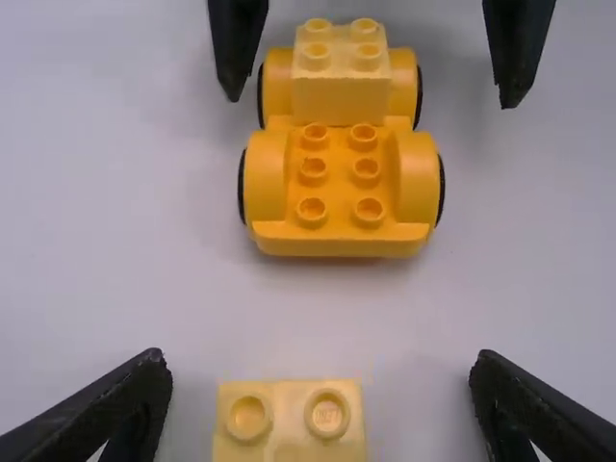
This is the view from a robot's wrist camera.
How far are the fingers' ends from the pale yellow studded block at (341, 67) (inches)? approx. 3.6 inches
